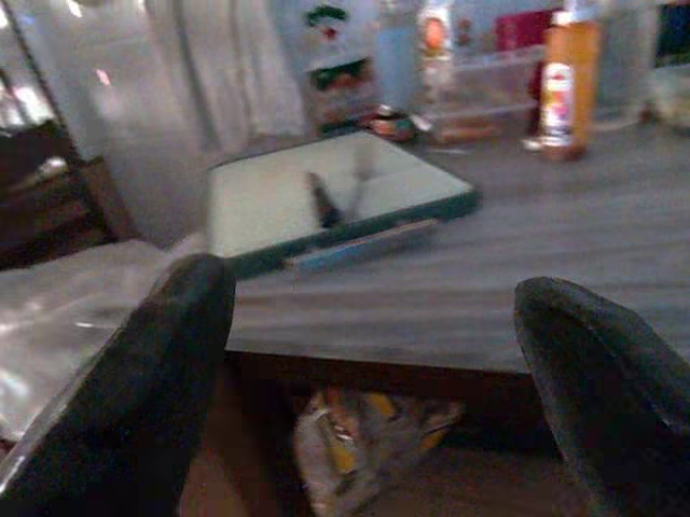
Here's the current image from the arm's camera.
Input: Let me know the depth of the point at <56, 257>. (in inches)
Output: About 36in.
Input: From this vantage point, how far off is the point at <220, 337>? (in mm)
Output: About 90mm.
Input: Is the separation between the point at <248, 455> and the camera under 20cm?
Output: No.
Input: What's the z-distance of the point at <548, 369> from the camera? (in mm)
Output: About 87mm.
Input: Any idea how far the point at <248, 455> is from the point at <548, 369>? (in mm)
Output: About 453mm.
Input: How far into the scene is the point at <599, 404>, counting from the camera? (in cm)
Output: About 7cm.
